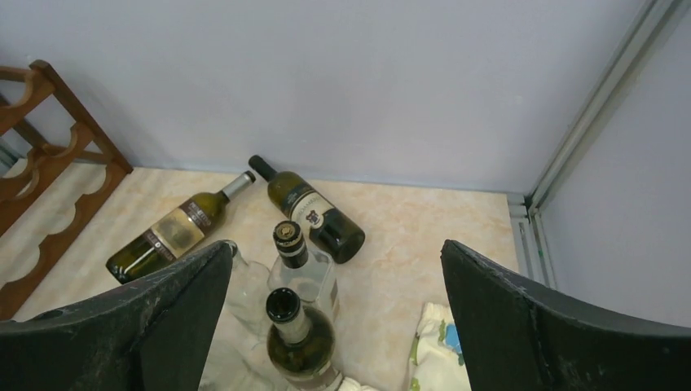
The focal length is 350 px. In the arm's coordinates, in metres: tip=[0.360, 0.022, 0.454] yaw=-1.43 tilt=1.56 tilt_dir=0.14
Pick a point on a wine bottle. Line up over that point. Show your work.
Wine bottle: pixel (334, 232)
Where the gripper would land: below the picture
Error right in the picture ≈ -0.026 m
Error up in the picture ≈ 0.252 m
Picture right, in the arm's axes = (cos(yaw), sin(yaw)) = (cos(-1.43), sin(-1.43)) = (0.140, -0.990)
Picture up, in the arm's axes = (-sin(yaw), cos(yaw)) = (0.990, 0.140)
Move = error right × picture right + error up × picture up = -0.026 × (0.140, -0.990) + 0.252 × (0.990, 0.140) = (0.246, 0.061) m
Target = tip + move = (0.360, 0.022) + (0.246, 0.061) = (0.606, 0.083) m
Distance to move = √(0.246² + 0.061²) = 0.253 m
Already lined up (within 0.02 m)? 0.253 ≥ 0.02, so no
